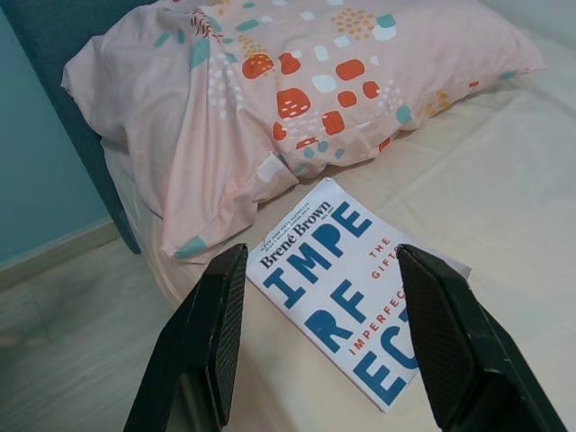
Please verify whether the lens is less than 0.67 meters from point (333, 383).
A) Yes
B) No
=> A
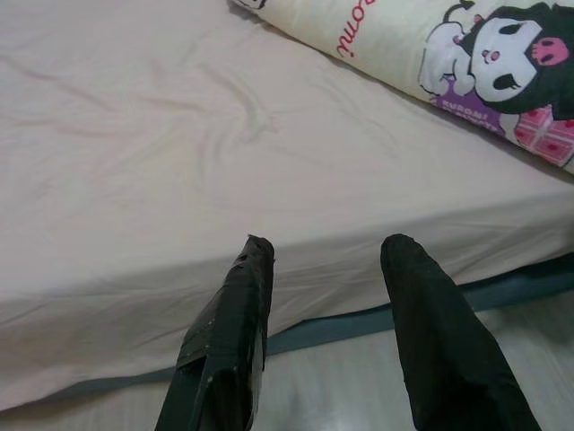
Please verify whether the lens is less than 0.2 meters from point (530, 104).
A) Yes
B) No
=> B
